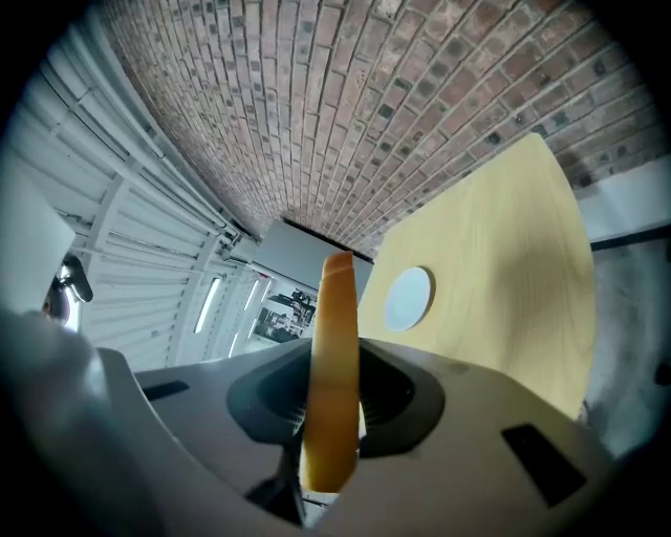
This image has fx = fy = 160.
depth from camera for pixel (218, 224)

2148 millimeters.

So how far away from us is pixel (299, 155) in this picture?

694 millimeters.

what is distance between pixel (299, 155) and pixel (293, 297)

4143 millimeters.

Which object has the greater depth, pixel (332, 399) or pixel (233, 131)?

Pixel (233, 131).

Give me the range from the camera to pixel (219, 298).

3939 millimeters.

